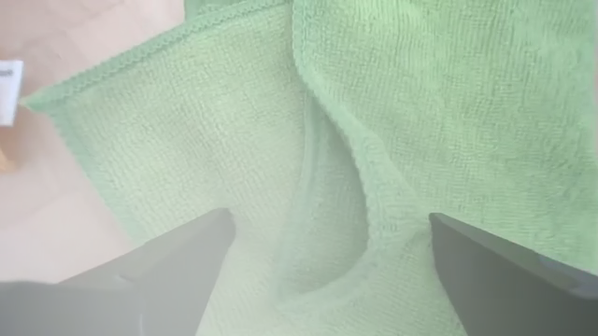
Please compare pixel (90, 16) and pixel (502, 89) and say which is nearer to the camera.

That would be pixel (90, 16).

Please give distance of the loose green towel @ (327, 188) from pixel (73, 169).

I get 0.081 m.

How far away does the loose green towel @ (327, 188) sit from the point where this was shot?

Roughly 0.103 m.

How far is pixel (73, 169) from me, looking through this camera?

Pixel (73, 169) sits about 0.094 m away.

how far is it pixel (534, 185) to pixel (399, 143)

Somewhere around 0.060 m.

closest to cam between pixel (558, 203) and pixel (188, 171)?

Pixel (188, 171), by the look of it.

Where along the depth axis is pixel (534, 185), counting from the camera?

I'd estimate 0.117 m.

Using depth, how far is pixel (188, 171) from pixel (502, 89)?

They're about 0.117 m apart.

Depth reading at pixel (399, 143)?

Approximately 0.107 m.

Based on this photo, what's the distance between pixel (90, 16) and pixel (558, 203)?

Estimated: 0.179 m.

